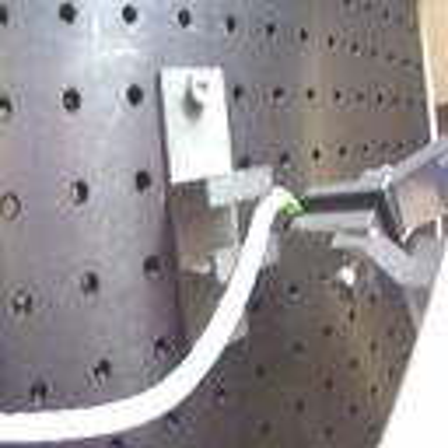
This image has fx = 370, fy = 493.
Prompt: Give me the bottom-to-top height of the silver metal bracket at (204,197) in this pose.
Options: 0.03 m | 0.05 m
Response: 0.03 m

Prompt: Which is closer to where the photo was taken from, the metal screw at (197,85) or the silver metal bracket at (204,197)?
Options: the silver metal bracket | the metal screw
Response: the silver metal bracket

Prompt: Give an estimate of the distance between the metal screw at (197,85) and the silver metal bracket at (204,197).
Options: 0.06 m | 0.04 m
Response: 0.04 m

